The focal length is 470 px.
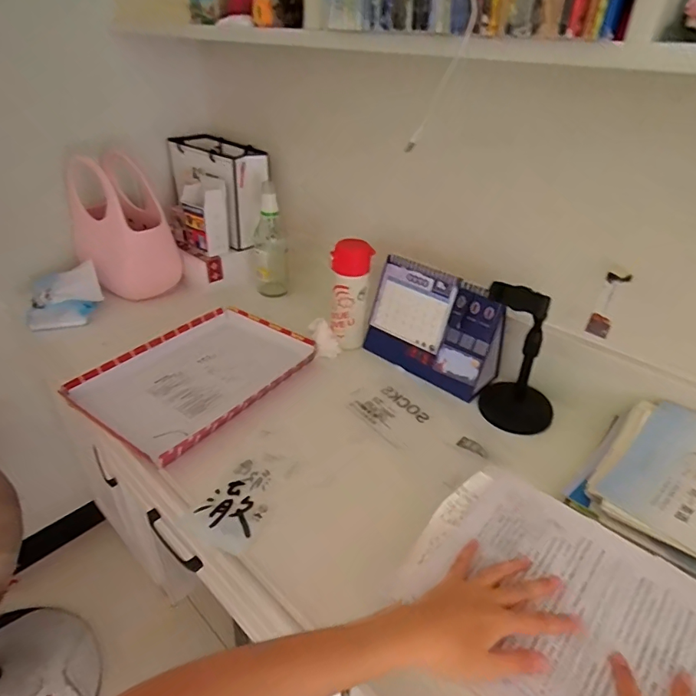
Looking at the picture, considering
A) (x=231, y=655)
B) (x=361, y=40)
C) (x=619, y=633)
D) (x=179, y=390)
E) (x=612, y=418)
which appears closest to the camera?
(x=231, y=655)

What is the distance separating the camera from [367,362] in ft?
2.75

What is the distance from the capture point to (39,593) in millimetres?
1202

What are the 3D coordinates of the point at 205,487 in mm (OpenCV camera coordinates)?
(-181, 178, 601)

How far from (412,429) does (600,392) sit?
11.09 inches

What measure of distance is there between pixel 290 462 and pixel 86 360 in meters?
0.58

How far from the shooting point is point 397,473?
0.61 metres

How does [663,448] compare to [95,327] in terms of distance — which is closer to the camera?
[663,448]

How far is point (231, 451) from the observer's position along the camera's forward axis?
0.66m

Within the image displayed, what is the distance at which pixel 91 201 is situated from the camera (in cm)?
98.0

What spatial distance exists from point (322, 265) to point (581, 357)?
553mm

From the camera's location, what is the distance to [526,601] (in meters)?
0.43

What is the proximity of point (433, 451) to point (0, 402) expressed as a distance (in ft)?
3.10

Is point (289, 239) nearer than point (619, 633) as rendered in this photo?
No

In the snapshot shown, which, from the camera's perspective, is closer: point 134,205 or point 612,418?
point 612,418

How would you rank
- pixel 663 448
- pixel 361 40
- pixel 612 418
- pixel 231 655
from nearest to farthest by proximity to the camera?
pixel 231 655, pixel 361 40, pixel 663 448, pixel 612 418

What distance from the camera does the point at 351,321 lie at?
83.6cm

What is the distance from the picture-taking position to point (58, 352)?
3.095ft

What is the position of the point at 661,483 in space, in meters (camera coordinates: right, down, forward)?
(0.370, 0.160, 0.557)

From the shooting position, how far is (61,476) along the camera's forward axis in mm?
1137

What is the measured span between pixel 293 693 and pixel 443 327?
0.54 m

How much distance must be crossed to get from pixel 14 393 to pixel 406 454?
87.7 cm

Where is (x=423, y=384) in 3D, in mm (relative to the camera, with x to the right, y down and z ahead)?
(128, 61, 796)
